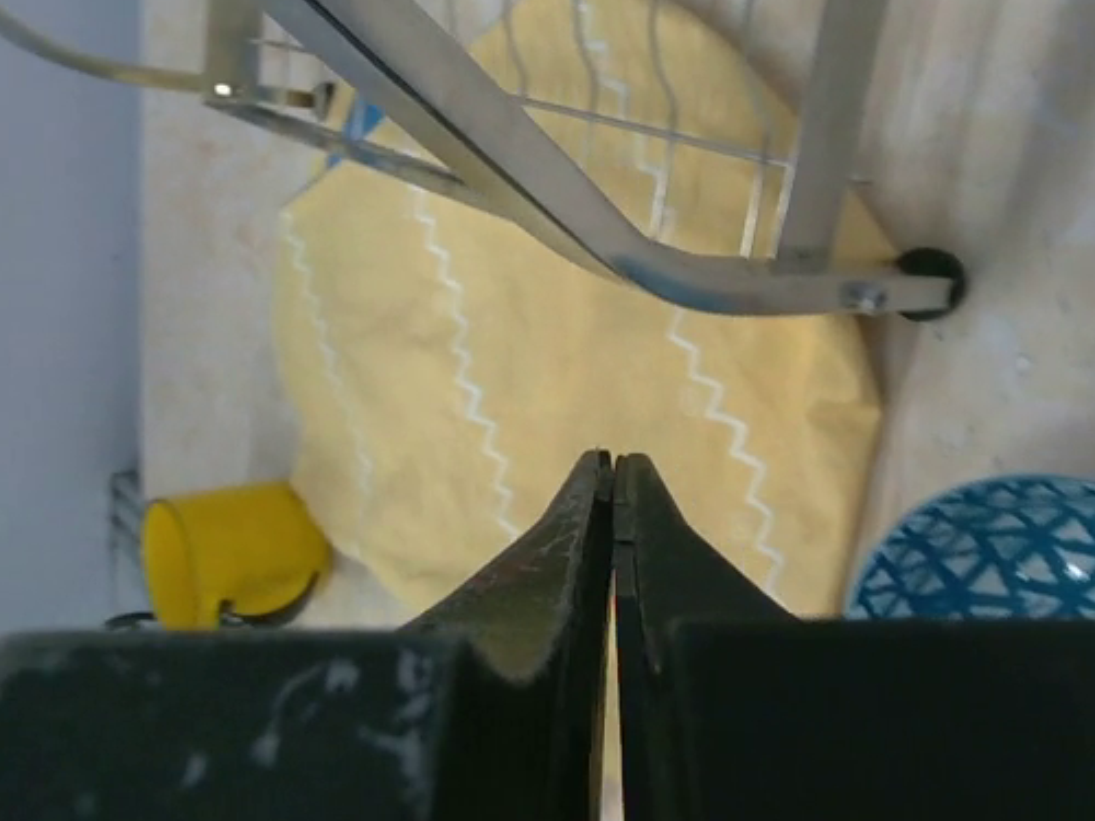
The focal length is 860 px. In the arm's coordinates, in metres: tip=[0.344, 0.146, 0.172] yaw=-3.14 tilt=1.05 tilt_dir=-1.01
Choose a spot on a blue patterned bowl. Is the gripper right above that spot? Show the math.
Blue patterned bowl: pixel (1021, 546)
Where the gripper would land: (964, 391)
Offset right in the picture ≈ 0.024 m
Offset up in the picture ≈ -0.040 m
Picture right, in the arm's axes = (cos(yaw), sin(yaw)) = (cos(-3.14), sin(-3.14)) = (-1.000, -0.002)
Picture up, in the arm's axes = (-sin(yaw), cos(yaw)) = (0.002, -1.000)
Move = offset right × picture right + offset up × picture up = 0.024 × (-1.000, -0.002) + (-0.040) × (0.002, -1.000) = (-0.024, 0.040) m
Target = tip + move = (0.344, 0.146) + (-0.024, 0.040) = (0.320, 0.186) m
Length of the move = √((-0.024)² + 0.040²) = 0.047 m
Lined up (within 0.02 m)? 0.047 ≥ 0.02, so no
